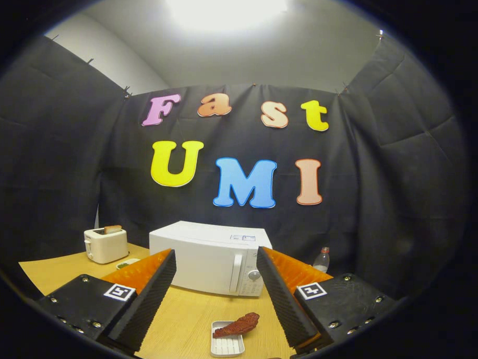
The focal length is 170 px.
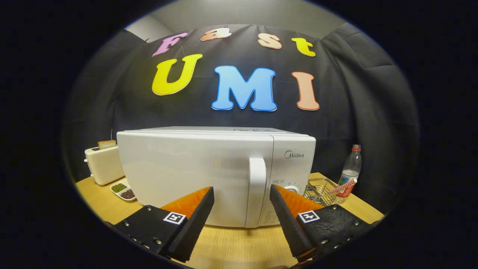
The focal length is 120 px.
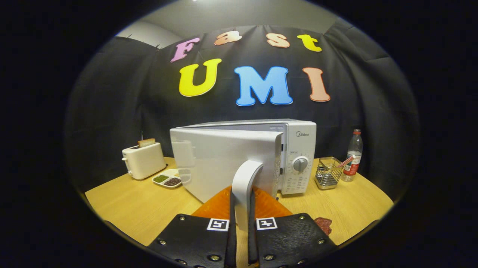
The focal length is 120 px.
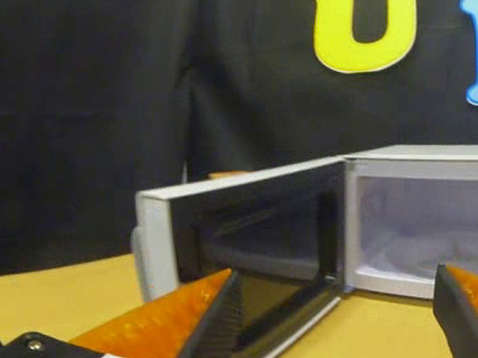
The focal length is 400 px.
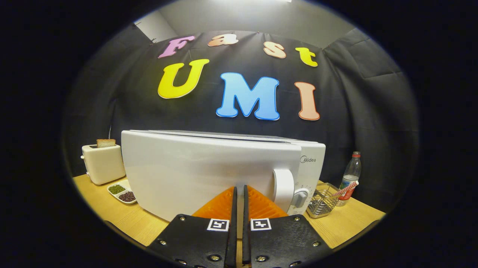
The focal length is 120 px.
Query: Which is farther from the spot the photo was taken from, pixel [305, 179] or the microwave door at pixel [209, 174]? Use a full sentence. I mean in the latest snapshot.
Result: Checking pixel [305, 179] against the microwave door at pixel [209, 174], the farther from the camera turns out to be pixel [305, 179].
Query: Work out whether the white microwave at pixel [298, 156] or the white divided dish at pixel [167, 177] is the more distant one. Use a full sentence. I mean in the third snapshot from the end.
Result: Of the pair the white microwave at pixel [298, 156] and the white divided dish at pixel [167, 177], the one farther out is the white divided dish.
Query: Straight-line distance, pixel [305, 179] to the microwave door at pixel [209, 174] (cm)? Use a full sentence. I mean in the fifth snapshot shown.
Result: The Euclidean distance from pixel [305, 179] to the microwave door at pixel [209, 174] measures 14.2 cm.
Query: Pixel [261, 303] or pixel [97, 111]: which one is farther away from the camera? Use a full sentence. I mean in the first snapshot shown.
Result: Of pixel [261, 303] and pixel [97, 111], the one farther from the camera is pixel [97, 111].
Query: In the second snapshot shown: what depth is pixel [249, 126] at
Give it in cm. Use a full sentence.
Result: The camera sees pixel [249, 126] at a depth of 58.5 cm.
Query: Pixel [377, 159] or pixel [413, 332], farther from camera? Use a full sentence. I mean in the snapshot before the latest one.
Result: Comparing pixel [413, 332] and pixel [377, 159], the more distant object is pixel [377, 159].
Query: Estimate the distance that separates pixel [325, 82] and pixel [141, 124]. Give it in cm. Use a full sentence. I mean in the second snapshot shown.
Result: Going straight from pixel [325, 82] to pixel [141, 124] covers 119.4 cm.
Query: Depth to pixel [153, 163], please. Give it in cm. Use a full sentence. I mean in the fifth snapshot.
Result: The z-distance from the camera to pixel [153, 163] is 13.2 cm.
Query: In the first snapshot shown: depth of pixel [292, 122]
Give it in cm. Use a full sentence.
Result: Relative to the camera, pixel [292, 122] sits at a depth of 101.4 cm.
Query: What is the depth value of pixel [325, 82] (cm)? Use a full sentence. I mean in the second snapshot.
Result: The distance between the lens and pixel [325, 82] is 58.7 cm.
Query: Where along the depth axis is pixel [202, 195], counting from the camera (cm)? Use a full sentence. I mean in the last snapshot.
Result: The camera is separated from pixel [202, 195] by 13.5 cm.
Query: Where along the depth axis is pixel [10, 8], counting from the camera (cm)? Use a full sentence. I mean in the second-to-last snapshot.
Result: By my estimate, pixel [10, 8] is 83.4 cm from the camera.
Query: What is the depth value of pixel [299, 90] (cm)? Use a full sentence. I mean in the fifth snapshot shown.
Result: The distance from the camera to pixel [299, 90] is 63.4 cm.
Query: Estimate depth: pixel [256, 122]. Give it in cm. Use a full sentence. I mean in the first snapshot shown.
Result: From the lens, pixel [256, 122] is about 100.6 cm away.
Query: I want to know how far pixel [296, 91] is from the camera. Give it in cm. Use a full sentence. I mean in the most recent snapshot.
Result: Seen from the camera, pixel [296, 91] lies at a depth of 63.1 cm.
